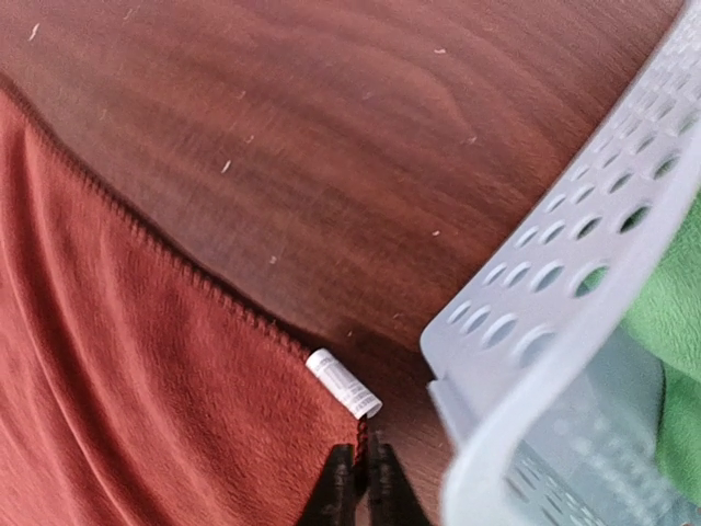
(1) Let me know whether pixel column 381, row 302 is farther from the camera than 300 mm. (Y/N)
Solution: N
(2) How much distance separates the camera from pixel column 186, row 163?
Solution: 125 mm
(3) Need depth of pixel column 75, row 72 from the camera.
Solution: 124 mm
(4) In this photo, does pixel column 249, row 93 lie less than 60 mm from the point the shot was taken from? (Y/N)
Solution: N
